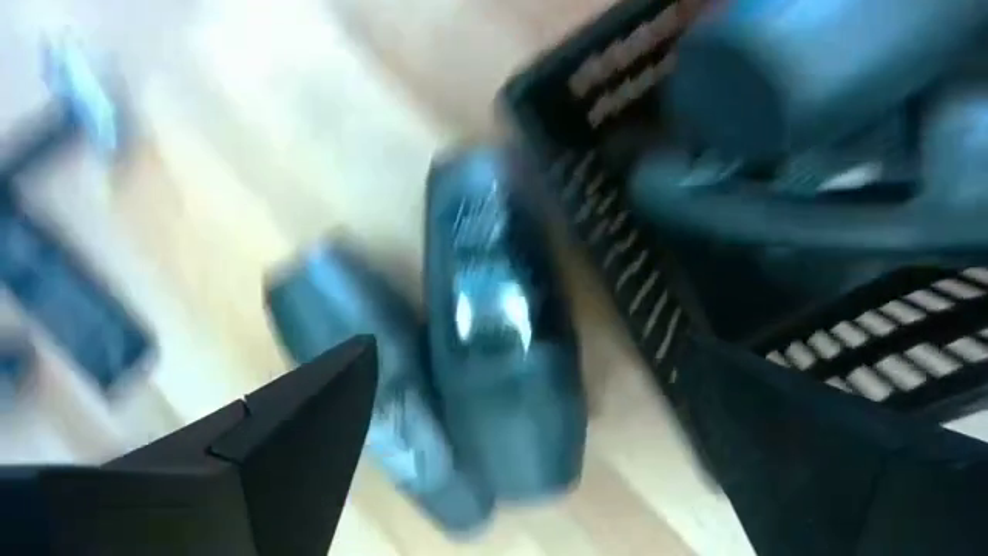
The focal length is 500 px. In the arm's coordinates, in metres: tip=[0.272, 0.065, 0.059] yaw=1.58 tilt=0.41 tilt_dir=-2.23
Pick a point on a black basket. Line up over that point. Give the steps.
Black basket: at (883, 340)
Going straight down, the gripper lands at: (576, 319)
Offset right in the image ≈ 0.086 m
Offset up in the image ≈ -0.004 m
Image right, in the arm's axes = (cos(yaw), sin(yaw)) = (cos(1.58), sin(1.58)) = (-0.009, 1.000)
Image up, in the arm's axes = (-sin(yaw), cos(yaw)) = (-1.000, -0.009)
Move = offset right × image right + offset up × image up = 0.086 × (-0.009, 1.000) + (-0.004) × (-1.000, -0.009) = (0.003, 0.086) m
Target = tip + move = (0.272, 0.065) + (0.003, 0.086) = (0.275, 0.151) m
Length of the move = √(0.003² + 0.086²) = 0.086 m
Already lined up (within 0.02 m)? 0.086 ≥ 0.02, so no
